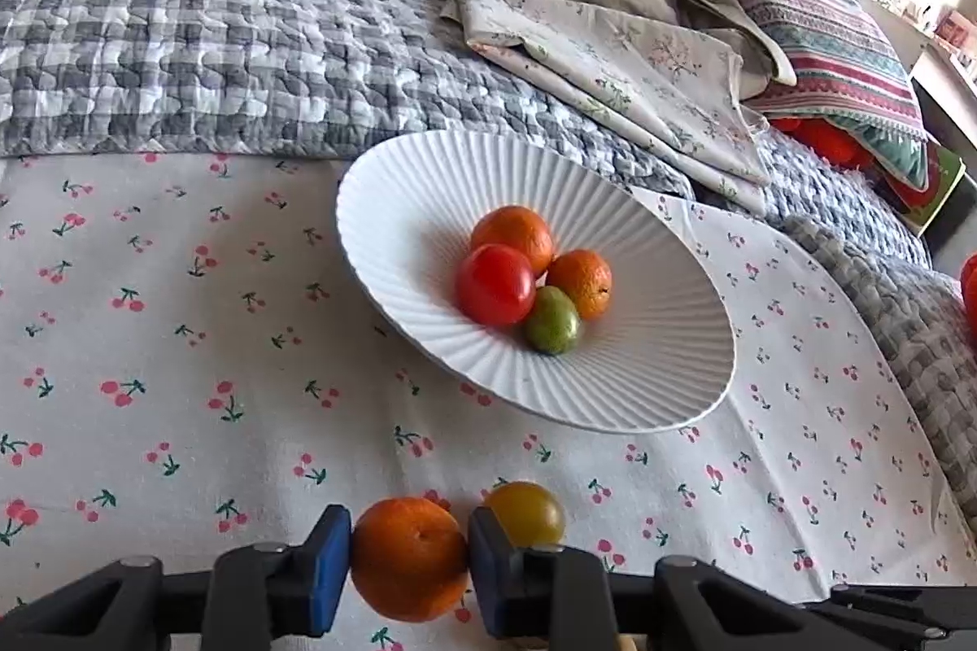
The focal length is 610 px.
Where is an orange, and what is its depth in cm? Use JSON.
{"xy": [409, 560], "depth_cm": 13.2}
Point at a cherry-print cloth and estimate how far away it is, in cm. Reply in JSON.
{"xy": [92, 336], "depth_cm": 22.8}
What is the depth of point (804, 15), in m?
0.524
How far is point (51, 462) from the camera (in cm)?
19.1
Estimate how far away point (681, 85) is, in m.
0.513
